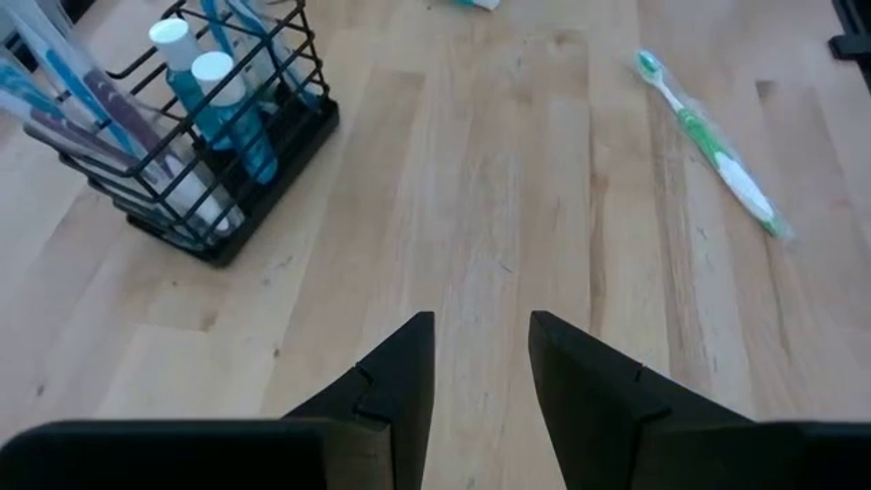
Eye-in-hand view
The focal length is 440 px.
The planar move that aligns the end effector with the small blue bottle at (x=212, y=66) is 13.5 centimetres left and 6.8 centimetres up.
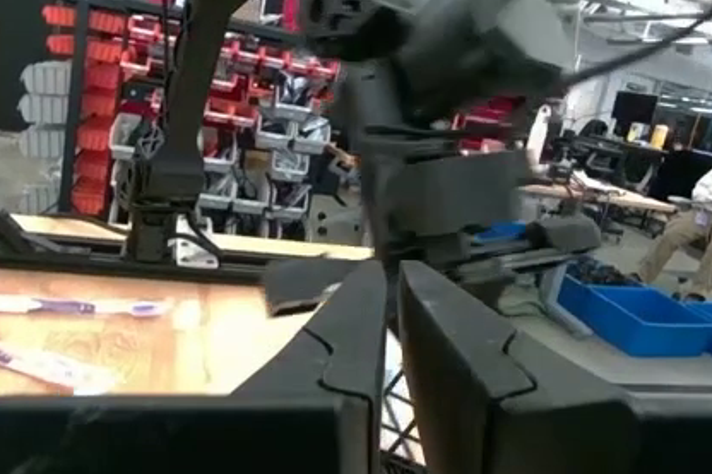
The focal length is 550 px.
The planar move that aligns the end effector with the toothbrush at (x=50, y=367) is 24.8 centimetres left and 24.3 centimetres down.
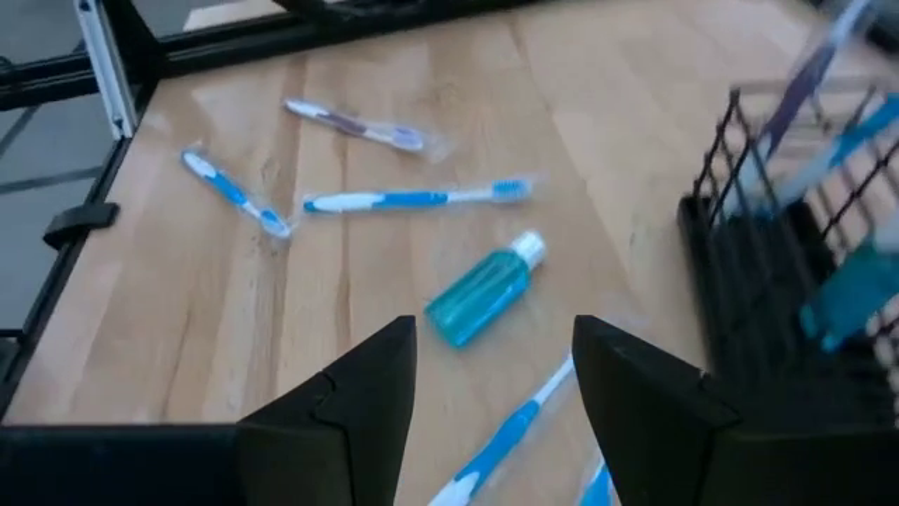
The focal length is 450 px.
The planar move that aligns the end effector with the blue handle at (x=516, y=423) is 2.4 centimetres right and 11.6 centimetres down.
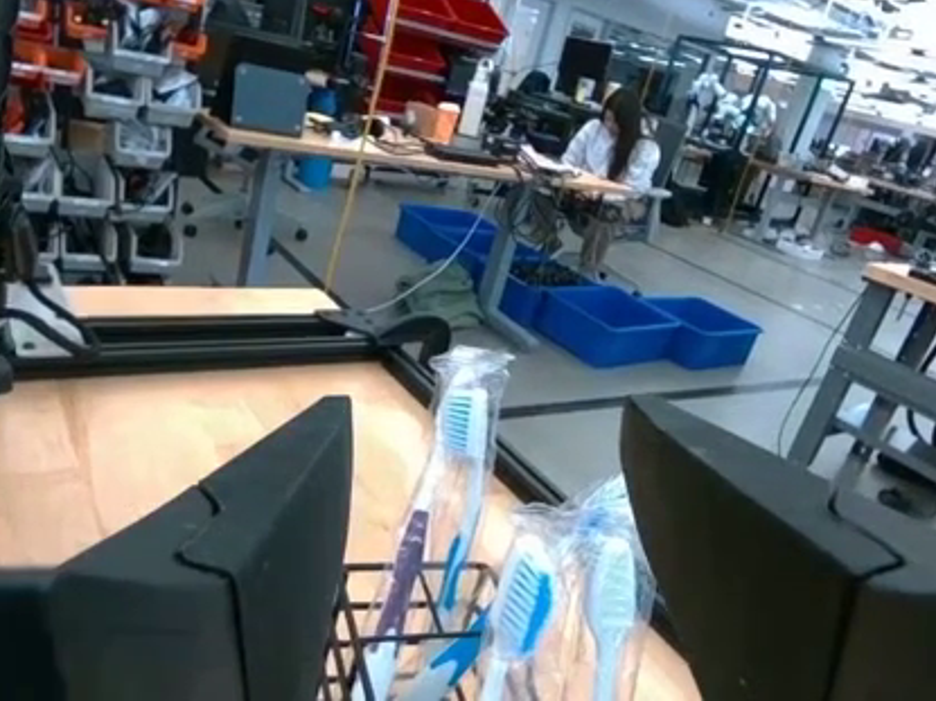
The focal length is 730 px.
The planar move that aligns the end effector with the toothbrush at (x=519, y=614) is 1.8 centimetres right and 9.7 centimetres down.
